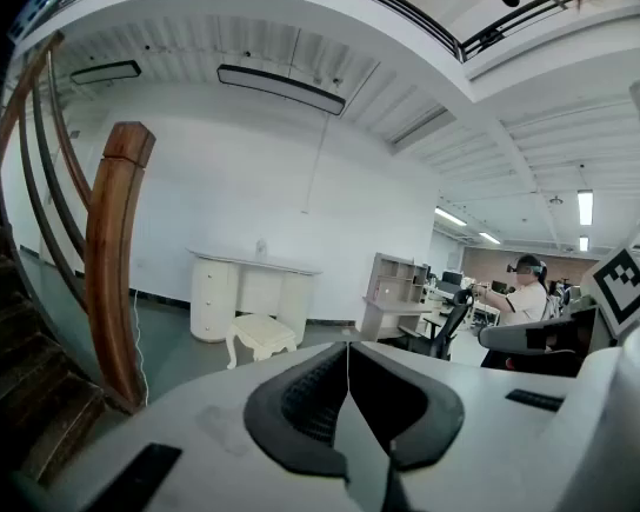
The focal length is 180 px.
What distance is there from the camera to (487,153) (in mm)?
1527

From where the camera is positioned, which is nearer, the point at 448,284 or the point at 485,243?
the point at 448,284

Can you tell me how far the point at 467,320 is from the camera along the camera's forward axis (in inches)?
127.70

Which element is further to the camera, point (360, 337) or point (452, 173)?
point (452, 173)

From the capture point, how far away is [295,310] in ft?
5.065

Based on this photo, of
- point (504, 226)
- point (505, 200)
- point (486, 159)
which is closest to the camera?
point (486, 159)

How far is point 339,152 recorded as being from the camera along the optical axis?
2015mm

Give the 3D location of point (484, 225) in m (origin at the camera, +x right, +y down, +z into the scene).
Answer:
(4.575, -0.881, 3.766)

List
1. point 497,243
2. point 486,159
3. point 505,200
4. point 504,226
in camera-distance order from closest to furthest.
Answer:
point 486,159 → point 505,200 → point 504,226 → point 497,243

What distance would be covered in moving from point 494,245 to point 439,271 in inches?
83.49

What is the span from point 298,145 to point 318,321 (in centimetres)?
210.8

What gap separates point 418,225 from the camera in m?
2.387

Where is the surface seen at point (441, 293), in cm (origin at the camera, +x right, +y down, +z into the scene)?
(284.2, 90.5, 358.0)

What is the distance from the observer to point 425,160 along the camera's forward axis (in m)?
2.326

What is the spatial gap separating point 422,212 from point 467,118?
1.537 metres

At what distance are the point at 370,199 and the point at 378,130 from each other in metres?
0.990

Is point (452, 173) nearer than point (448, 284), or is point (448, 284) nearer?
point (452, 173)

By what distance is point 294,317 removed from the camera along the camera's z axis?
1.549 metres

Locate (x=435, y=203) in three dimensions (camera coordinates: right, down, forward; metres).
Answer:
(1.847, -0.869, 2.453)

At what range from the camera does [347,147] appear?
2.034 m

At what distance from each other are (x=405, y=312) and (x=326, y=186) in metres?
1.761

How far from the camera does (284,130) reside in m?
1.841

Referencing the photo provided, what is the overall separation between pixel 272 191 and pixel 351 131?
1.302 meters
